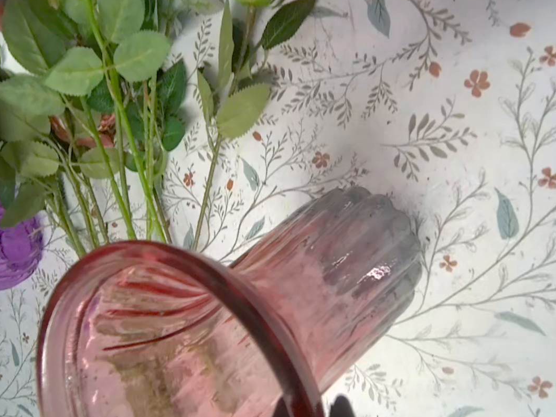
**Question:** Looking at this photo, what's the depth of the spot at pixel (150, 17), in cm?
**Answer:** 30.0

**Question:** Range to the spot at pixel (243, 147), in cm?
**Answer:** 33.1

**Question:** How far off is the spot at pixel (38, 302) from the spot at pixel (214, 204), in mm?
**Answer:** 295

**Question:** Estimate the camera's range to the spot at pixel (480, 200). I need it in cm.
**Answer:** 24.3

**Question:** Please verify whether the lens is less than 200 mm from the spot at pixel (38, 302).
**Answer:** no

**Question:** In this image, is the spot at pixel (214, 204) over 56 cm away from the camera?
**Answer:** no

